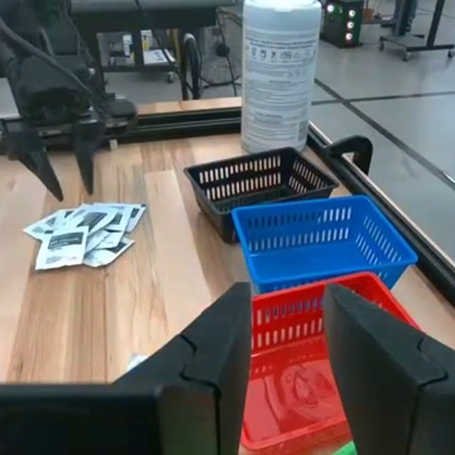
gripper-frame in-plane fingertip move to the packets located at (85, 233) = 0.20 m left, then 0.11 m down.
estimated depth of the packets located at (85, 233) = 0.47 m.
